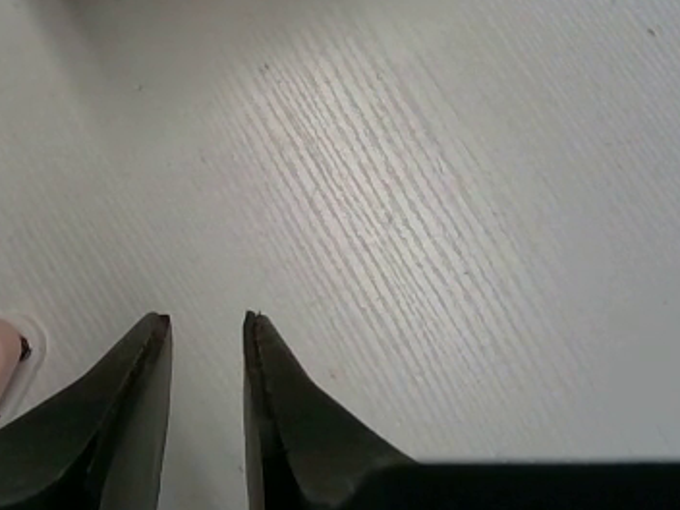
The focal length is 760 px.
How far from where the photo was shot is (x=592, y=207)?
1.051ft

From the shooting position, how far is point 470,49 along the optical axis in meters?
0.320

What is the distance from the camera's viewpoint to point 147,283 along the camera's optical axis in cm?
30.3

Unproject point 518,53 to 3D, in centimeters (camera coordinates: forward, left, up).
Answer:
(32.2, -7.3, 8.3)

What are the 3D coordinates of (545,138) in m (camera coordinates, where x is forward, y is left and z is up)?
(0.321, -0.083, 0.048)

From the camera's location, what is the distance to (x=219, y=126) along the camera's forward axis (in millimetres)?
310

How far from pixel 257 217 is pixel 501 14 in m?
0.131

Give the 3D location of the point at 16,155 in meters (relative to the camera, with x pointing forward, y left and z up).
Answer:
(0.302, 0.135, 0.042)

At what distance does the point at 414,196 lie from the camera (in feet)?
1.032

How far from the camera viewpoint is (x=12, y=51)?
30.5 cm

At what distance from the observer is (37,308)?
0.299 meters

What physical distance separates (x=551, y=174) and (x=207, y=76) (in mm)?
146

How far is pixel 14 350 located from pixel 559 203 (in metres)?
0.221

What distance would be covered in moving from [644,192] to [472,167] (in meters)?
0.070

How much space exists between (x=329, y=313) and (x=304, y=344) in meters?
0.016

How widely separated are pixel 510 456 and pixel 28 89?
24.8 cm

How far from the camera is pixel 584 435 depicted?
31.4cm

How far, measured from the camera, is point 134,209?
0.305 metres
